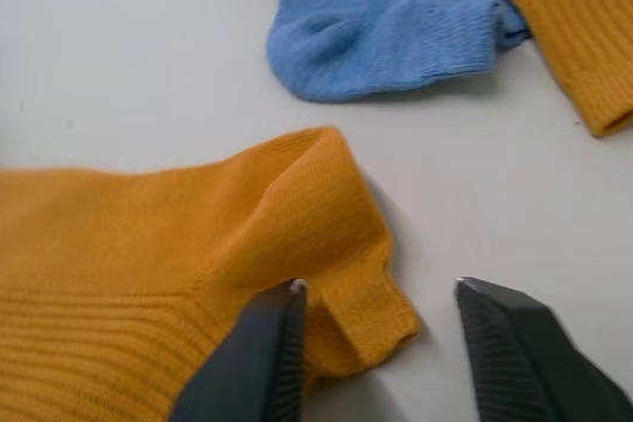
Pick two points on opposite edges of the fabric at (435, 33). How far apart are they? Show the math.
Real size ≈ 8.3 cm
Endpoints: (269, 33), (527, 33)
Size in pixels = 527 - 269 = 258 px
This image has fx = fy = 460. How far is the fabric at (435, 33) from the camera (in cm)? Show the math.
Depth = focal length × real size / size in pixels = 460 × 8.3 / 258 = 14.8 cm
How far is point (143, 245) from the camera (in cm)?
12.2
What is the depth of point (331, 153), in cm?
11.0
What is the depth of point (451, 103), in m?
0.131
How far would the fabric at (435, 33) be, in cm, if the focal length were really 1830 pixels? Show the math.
Depth = focal length × real size / size in pixels = 1830 × 8.3 / 258 = 58.9 cm
